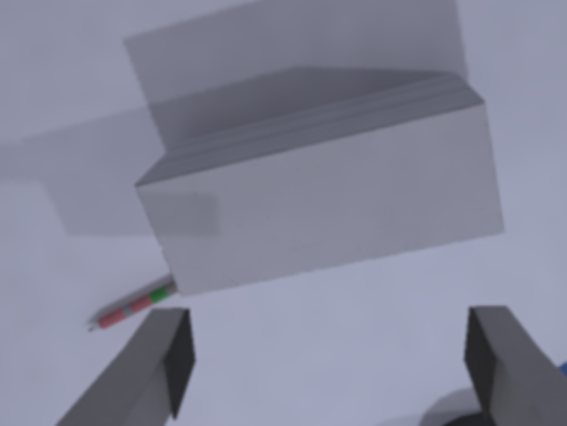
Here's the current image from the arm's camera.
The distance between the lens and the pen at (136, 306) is 30 centimeters.
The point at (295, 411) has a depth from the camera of 33 centimeters.
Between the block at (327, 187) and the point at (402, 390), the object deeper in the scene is the point at (402, 390).
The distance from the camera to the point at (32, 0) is 24 centimeters.
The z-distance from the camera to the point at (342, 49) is 23 centimeters.
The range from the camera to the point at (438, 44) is 23 centimeters.
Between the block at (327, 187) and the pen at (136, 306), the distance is 15 centimeters.
